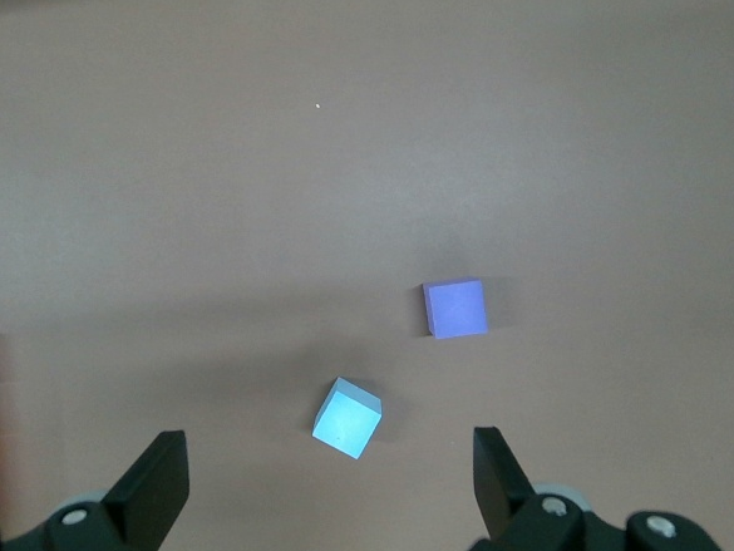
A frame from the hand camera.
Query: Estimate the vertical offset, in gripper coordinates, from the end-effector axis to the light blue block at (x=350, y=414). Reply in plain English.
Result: For the arm to point straight at the light blue block at (x=350, y=414), its up/down shift in the tool frame is 6.3 inches down.
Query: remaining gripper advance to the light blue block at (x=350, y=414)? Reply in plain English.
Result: The forward distance from the fingertips along the gripper's axis to the light blue block at (x=350, y=414) is 14.7 inches.
